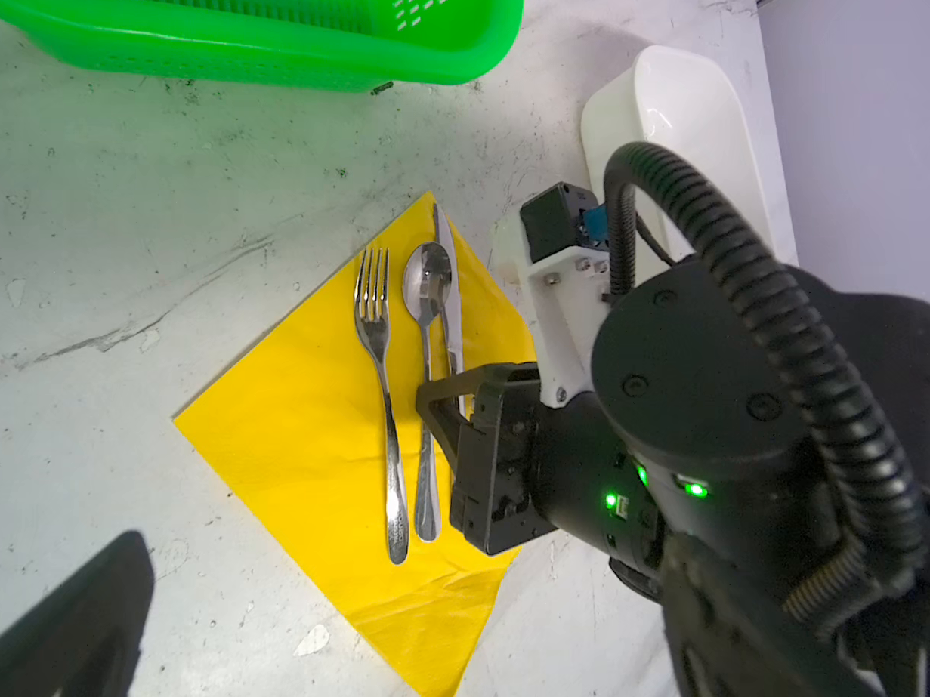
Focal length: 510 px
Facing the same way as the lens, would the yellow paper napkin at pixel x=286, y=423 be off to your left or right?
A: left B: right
A
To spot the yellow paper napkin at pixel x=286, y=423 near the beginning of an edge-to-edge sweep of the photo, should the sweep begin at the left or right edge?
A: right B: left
B
